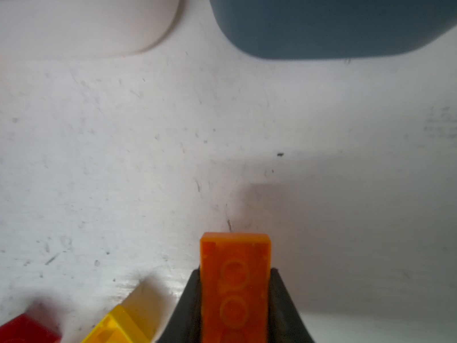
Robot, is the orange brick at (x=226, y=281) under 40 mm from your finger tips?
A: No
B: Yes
B
